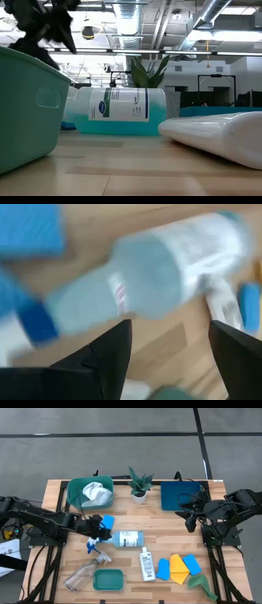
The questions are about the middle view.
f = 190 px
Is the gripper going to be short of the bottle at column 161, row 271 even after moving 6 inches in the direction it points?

Nope.

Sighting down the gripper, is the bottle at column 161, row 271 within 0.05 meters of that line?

Yep.

